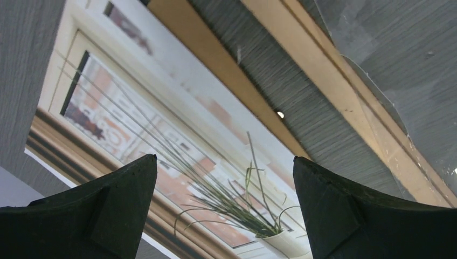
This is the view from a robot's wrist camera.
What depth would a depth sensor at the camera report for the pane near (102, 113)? 9.0 in
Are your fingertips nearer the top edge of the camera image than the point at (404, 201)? yes
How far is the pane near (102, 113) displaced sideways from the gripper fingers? 4.8 in left
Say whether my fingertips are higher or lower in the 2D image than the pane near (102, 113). lower
